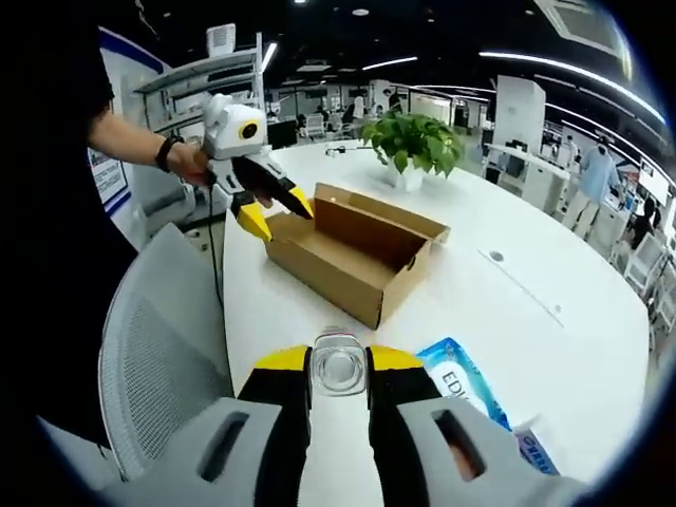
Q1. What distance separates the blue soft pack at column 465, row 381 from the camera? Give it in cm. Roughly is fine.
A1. Depth: 21 centimeters.

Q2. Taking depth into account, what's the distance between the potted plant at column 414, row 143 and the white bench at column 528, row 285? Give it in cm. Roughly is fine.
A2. Looks like 54 centimeters.

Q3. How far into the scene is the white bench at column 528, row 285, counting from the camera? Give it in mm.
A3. Around 360 millimeters.

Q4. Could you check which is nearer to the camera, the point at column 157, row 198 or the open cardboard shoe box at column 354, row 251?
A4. Looks like the open cardboard shoe box at column 354, row 251.

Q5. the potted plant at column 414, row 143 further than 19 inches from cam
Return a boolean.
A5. true

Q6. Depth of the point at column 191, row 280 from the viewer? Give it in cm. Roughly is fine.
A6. About 34 centimeters.

